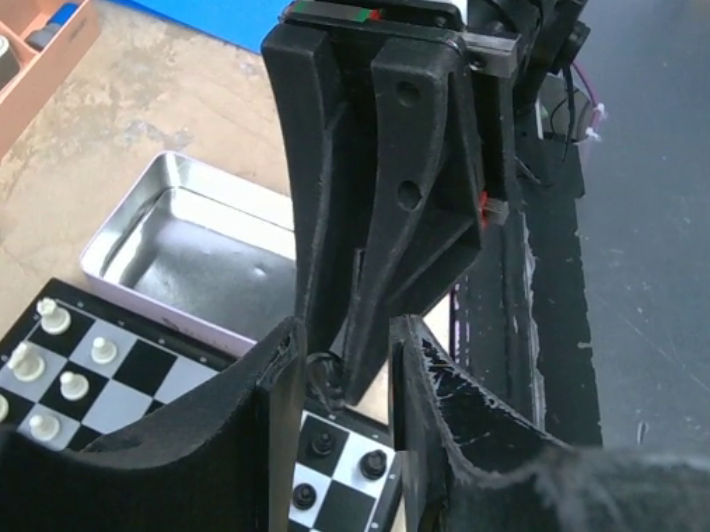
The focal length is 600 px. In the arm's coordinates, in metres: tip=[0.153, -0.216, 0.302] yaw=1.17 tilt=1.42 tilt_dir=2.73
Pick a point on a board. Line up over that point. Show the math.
Board: pixel (339, 511)
Where the gripper would land: (313, 516)
Offset right in the picture ≈ 0.016 m
Offset up in the picture ≈ 0.001 m
Picture right, in the arm's axes = (cos(yaw), sin(yaw)) = (cos(1.17), sin(1.17)) = (0.390, 0.921)
Picture up, in the arm's axes = (-sin(yaw), cos(yaw)) = (-0.921, 0.390)
Move = offset right · picture right + offset up · picture up = 0.016 · (0.390, 0.921) + 0.001 · (-0.921, 0.390) = (0.005, 0.015) m
New position = tip + move = (0.153, -0.216) + (0.005, 0.015) = (0.158, -0.201) m
Distance to move = √(0.005² + 0.015²) = 0.016 m
Lined up before moving (within 0.02 m)? 0.016 < 0.02, so yes
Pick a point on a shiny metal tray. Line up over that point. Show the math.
Shiny metal tray: pixel (191, 252)
Where the gripper would land: (313, 516)
Offset right in the picture ≈ -0.108 m
Offset up in the picture ≈ 0.184 m
Picture right, in the arm's axes = (cos(yaw), sin(yaw)) = (cos(1.17), sin(1.17)) = (0.390, 0.921)
Picture up, in the arm's axes = (-sin(yaw), cos(yaw)) = (-0.921, 0.390)
Move = offset right · picture right + offset up · picture up = -0.108 · (0.390, 0.921) + 0.184 · (-0.921, 0.390) = (-0.212, -0.028) m
New position = tip + move = (0.153, -0.216) + (-0.212, -0.028) = (-0.059, -0.244) m
Distance to move = √((-0.212)² + (-0.028)²) = 0.214 m
Lined up before moving (within 0.02 m)? 0.214 ≥ 0.02, so no
